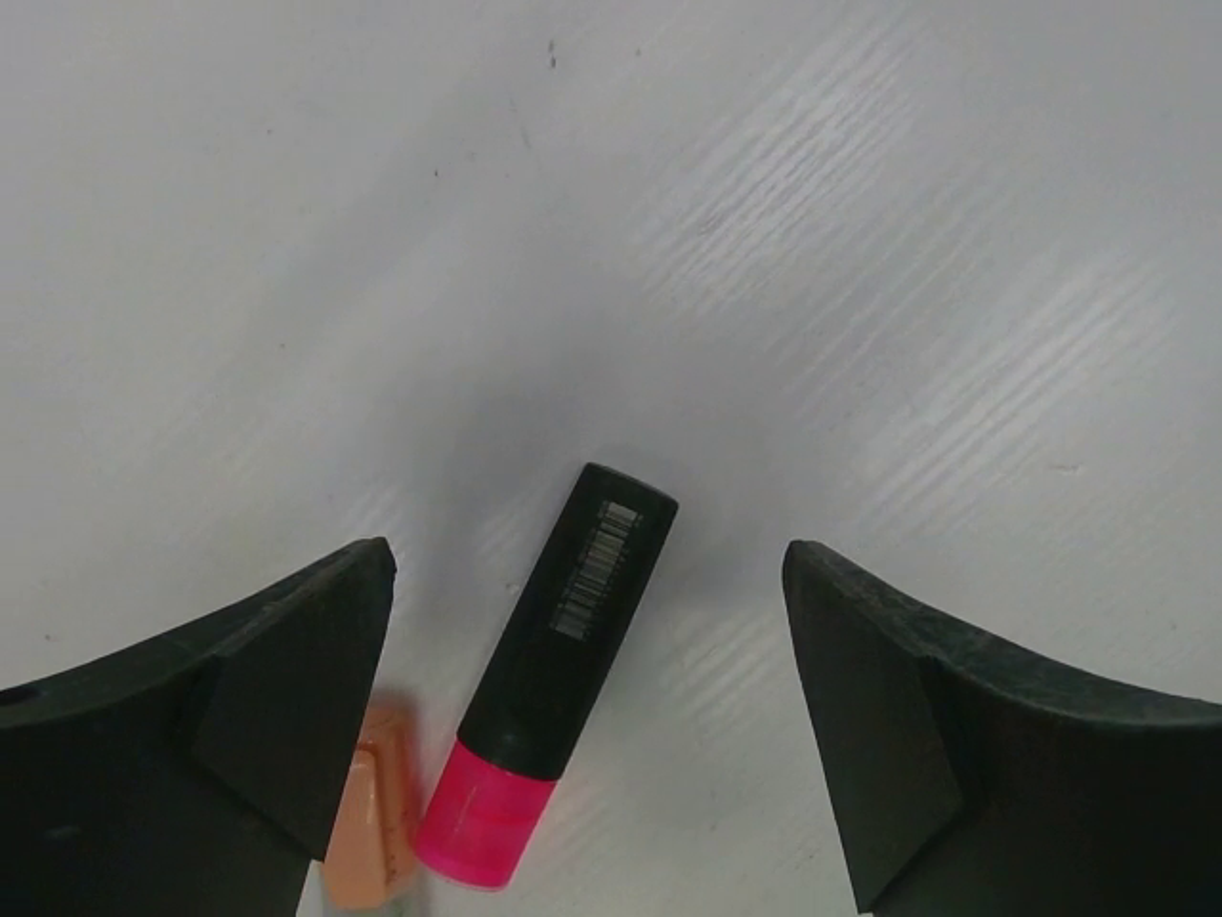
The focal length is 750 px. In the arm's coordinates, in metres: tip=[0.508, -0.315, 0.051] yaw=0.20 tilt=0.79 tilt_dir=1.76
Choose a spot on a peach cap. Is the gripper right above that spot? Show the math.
Peach cap: pixel (367, 841)
Going straight down, the gripper lands at: (589, 535)
Gap right in the picture: about -0.052 m
Gap up in the picture: about -0.072 m
Picture right, in the arm's axes = (cos(yaw), sin(yaw)) = (cos(0.20), sin(0.20)) = (0.980, 0.199)
Picture up, in the arm's axes = (-sin(yaw), cos(yaw)) = (-0.199, 0.980)
Move = gap right * picture right + gap up * picture up = -0.052 * (0.980, 0.199) + (-0.072) * (-0.199, 0.980) = (-0.037, -0.081) m
Goal = tip + move = (0.508, -0.315) + (-0.037, -0.081) = (0.471, -0.396) m
Length of the move = sqrt((-0.037)^2 + (-0.081)^2) = 0.089 m
Lined up (within 0.02 m)? 0.089 >= 0.02, so no
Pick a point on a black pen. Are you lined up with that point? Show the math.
Black pen: pixel (583, 591)
Going straight down, the gripper lands at: (589, 535)
Gap right in the picture: about -0.002 m
Gap up in the picture: about -0.013 m
Picture right, in the arm's axes = (cos(yaw), sin(yaw)) = (cos(0.20), sin(0.20)) = (0.980, 0.199)
Picture up, in the arm's axes = (-sin(yaw), cos(yaw)) = (-0.199, 0.980)
Move = gap right * picture right + gap up * picture up = -0.002 * (0.980, 0.199) + (-0.013) * (-0.199, 0.980) = (0.001, -0.013) m
Goal = tip + move = (0.508, -0.315) + (0.001, -0.013) = (0.509, -0.328) m
Length of the move = sqrt(0.001^2 + (-0.013)^2) = 0.013 m
Lined up (within 0.02 m)? 0.013 < 0.02, so yes
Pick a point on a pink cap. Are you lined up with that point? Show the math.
Pink cap: pixel (485, 824)
Going straight down, the gripper lands at: (589, 535)
Gap right in the picture: about -0.024 m
Gap up in the picture: about -0.069 m
Picture right, in the arm's axes = (cos(yaw), sin(yaw)) = (cos(0.20), sin(0.20)) = (0.980, 0.199)
Picture up, in the arm's axes = (-sin(yaw), cos(yaw)) = (-0.199, 0.980)
Move = gap right * picture right + gap up * picture up = -0.024 * (0.980, 0.199) + (-0.069) * (-0.199, 0.980) = (-0.010, -0.072) m
Goal = tip + move = (0.508, -0.315) + (-0.010, -0.072) = (0.498, -0.387) m
Length of the move = sqrt((-0.010)^2 + (-0.072)^2) = 0.073 m
Lined up (within 0.02 m)? 0.073 >= 0.02, so no
